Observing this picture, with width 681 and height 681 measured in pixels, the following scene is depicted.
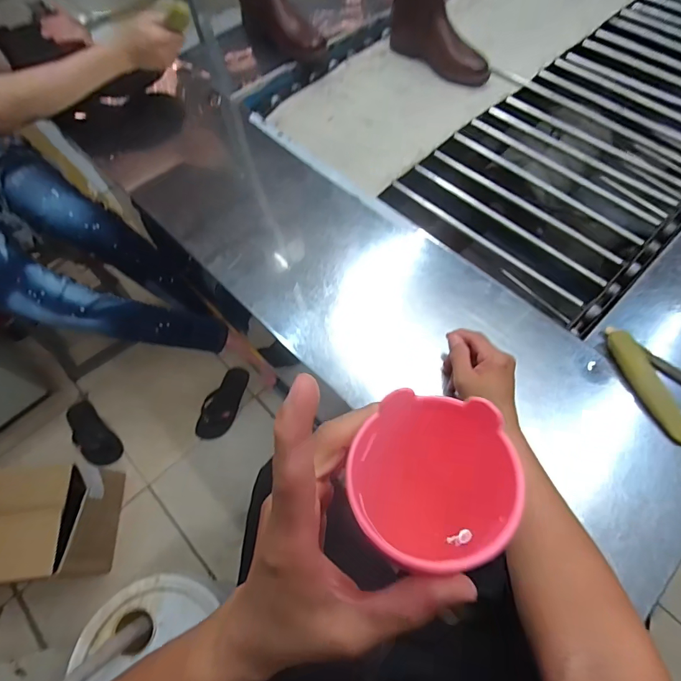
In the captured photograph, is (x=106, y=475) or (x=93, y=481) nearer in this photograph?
(x=93, y=481)

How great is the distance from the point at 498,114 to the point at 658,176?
33.6cm

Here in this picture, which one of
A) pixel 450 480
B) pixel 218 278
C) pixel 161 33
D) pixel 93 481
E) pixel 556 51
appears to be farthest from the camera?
pixel 93 481

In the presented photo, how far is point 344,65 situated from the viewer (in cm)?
98.4

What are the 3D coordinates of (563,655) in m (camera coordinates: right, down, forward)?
(0.175, 0.245, 0.308)

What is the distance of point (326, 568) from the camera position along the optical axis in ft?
0.674

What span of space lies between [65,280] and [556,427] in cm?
97.7

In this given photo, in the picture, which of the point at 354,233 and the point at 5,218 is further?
the point at 5,218

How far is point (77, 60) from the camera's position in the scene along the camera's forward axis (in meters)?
0.758

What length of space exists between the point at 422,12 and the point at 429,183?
15.44 inches

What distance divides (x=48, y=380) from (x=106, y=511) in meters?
0.478

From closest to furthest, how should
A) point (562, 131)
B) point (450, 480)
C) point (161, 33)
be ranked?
1. point (450, 480)
2. point (161, 33)
3. point (562, 131)

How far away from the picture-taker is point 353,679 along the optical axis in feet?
1.320

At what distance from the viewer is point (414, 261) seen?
669 millimetres

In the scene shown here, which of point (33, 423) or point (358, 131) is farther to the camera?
point (33, 423)

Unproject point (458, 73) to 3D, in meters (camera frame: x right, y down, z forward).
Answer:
(0.260, -0.577, 0.898)

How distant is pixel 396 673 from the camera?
1.318 ft

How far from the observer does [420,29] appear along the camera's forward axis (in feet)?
3.001

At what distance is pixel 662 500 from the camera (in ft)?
1.481

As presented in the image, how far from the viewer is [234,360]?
140.7cm

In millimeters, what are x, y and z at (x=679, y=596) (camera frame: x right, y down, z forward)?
(896, 673, 1026)

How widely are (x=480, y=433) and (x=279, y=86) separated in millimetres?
990

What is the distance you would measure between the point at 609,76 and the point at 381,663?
118.7cm
